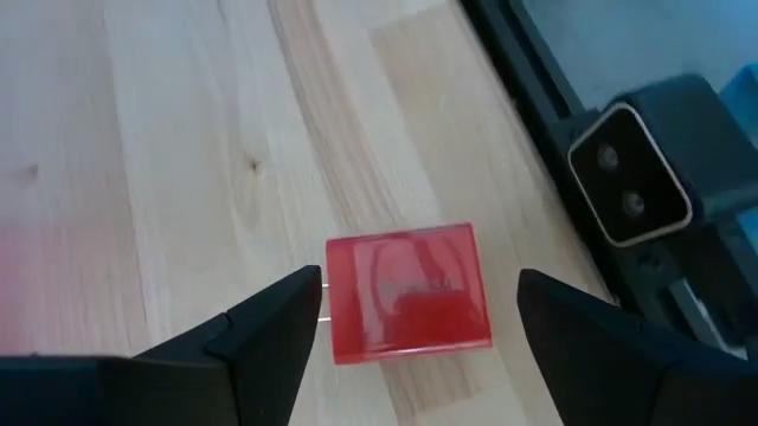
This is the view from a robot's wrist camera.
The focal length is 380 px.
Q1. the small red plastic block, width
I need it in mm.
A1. A gripper closing on the small red plastic block needs an opening of about 56 mm.

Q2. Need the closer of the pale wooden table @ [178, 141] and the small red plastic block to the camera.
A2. For the pale wooden table versus the small red plastic block, closer to the camera is the small red plastic block.

